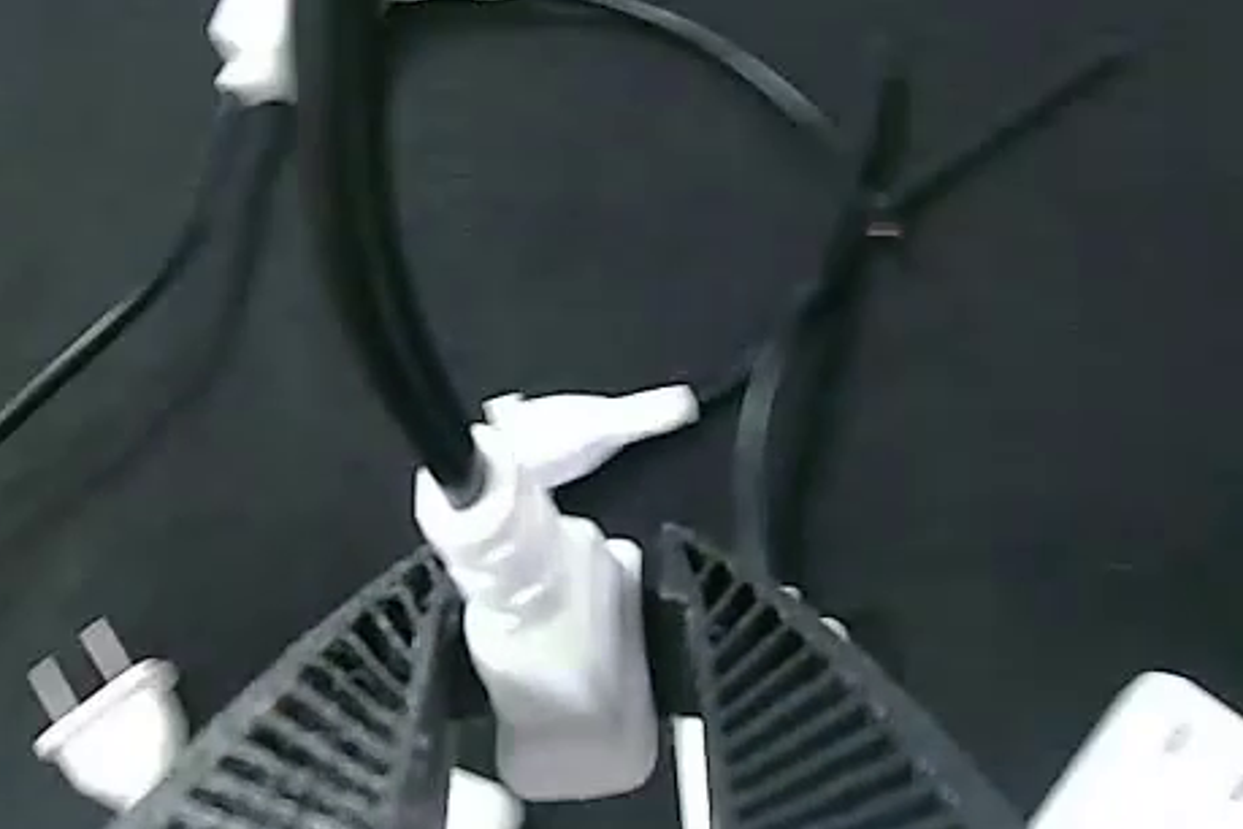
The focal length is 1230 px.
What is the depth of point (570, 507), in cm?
25.1
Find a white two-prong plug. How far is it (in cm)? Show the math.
Location: (117, 740)
Endpoints: (61, 768), (149, 659)
Apparent span = sqrt((149 - 61)^2 + (768 - 659)^2) = 140 px
Real span ≈ 2.7 cm
Distance = focal length * real span / apparent span = 1230 * 2.7 / 140 = 23.7 cm
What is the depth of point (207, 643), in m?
0.253
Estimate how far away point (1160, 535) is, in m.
0.226
